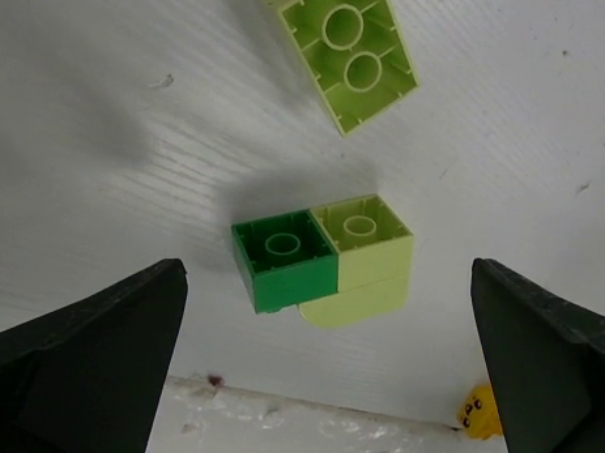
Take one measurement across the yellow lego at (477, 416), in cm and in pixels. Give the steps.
Actual span ~ 3.5 cm
Edge pixels: (471, 391), (483, 439)
Apparent span = sqrt((483 - 471)**2 + (439 - 391)**2) = 49 px
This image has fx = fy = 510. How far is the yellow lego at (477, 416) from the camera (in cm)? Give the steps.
Distance from the camera = focal length * actual span / apparent span = 510 * 3.5 / 49 = 36.4 cm
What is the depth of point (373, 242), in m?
0.20
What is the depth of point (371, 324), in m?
0.27
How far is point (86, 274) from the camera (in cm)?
18.2
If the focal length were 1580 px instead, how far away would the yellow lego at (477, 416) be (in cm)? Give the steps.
Distance from the camera = focal length * actual span / apparent span = 1580 * 3.5 / 49 = 112.9 cm
